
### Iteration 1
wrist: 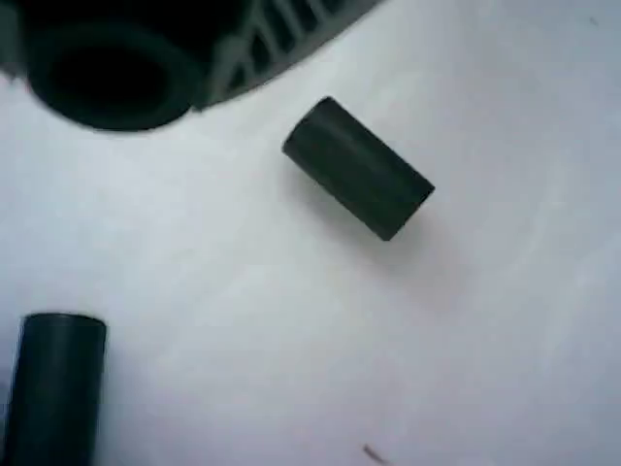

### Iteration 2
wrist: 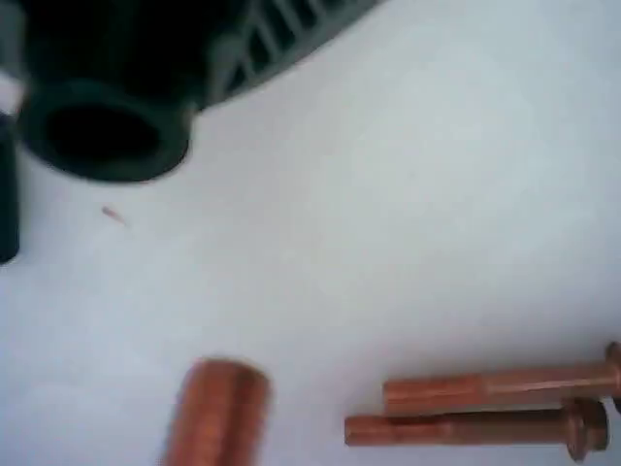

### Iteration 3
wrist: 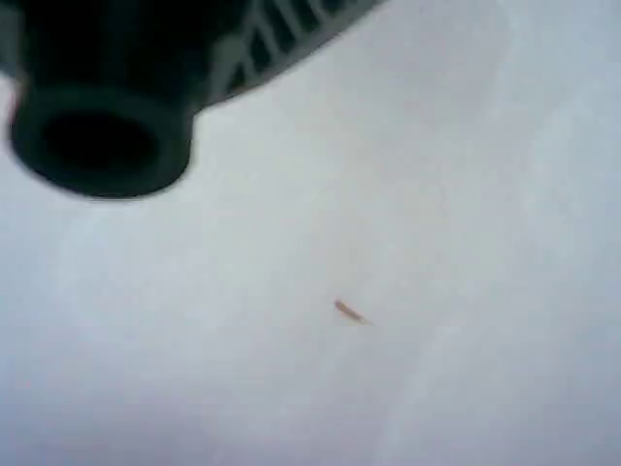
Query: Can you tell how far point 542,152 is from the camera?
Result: 0.193 meters
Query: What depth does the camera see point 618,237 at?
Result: 0.203 meters
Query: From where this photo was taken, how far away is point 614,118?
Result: 0.187 meters
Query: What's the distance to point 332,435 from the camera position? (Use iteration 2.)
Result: 0.199 meters
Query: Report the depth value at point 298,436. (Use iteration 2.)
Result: 0.199 meters
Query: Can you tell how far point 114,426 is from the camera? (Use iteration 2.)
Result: 0.200 meters
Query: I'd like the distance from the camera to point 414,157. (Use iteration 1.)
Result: 0.246 meters
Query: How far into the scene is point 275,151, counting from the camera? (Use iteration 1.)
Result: 0.239 meters
